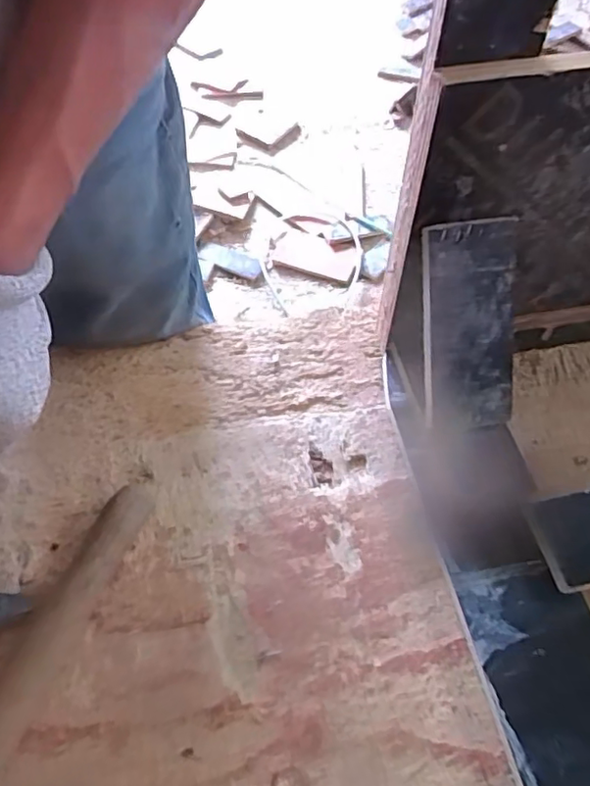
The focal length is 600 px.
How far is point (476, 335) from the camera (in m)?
0.406
